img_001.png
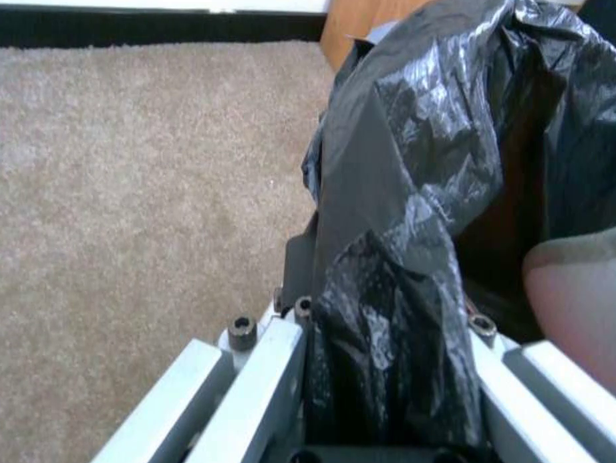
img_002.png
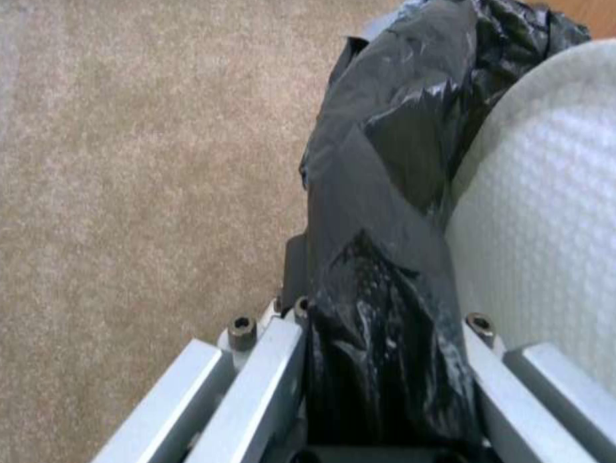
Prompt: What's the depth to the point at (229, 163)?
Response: 44.8cm

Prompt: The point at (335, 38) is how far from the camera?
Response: 59.3cm

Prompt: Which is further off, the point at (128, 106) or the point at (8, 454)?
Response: the point at (128, 106)

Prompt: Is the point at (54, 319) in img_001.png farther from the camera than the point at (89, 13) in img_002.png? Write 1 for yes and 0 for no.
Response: 0

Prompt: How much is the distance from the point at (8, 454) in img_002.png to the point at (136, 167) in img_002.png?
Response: 25.2cm

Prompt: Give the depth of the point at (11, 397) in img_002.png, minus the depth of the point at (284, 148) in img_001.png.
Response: -30.5cm

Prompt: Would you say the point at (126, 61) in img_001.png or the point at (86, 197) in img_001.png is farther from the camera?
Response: the point at (126, 61) in img_001.png

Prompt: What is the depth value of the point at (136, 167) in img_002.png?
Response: 41.6cm

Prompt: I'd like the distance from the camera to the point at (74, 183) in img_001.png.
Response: 43.4cm

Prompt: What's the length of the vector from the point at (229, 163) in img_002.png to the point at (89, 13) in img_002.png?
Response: 30.0cm

